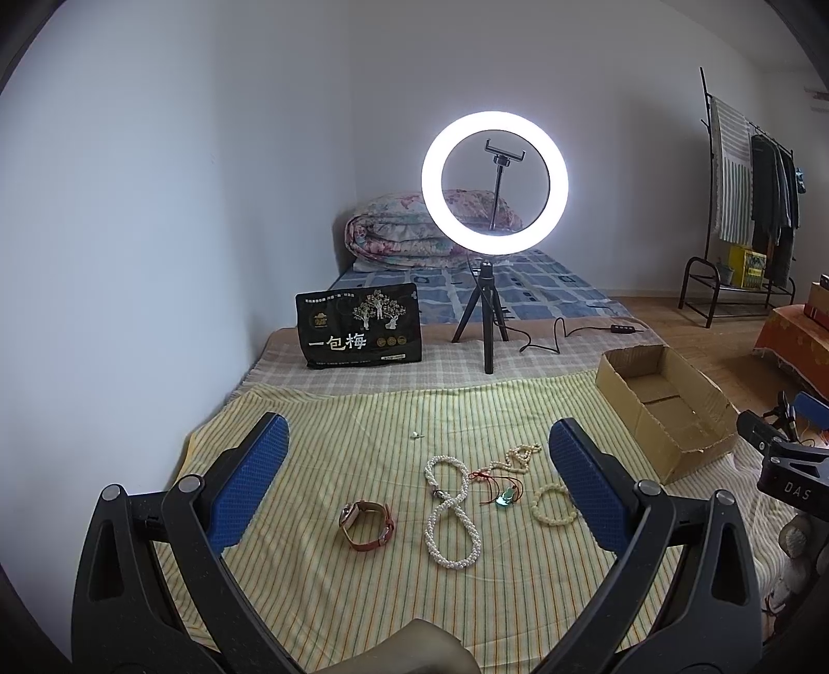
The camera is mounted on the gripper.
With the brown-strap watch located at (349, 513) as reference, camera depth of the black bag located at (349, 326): farther.
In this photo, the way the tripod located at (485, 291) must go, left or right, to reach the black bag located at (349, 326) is left.
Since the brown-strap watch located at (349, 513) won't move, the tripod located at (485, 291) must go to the left in the image to meet it.
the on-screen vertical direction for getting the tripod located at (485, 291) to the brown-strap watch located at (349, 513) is down
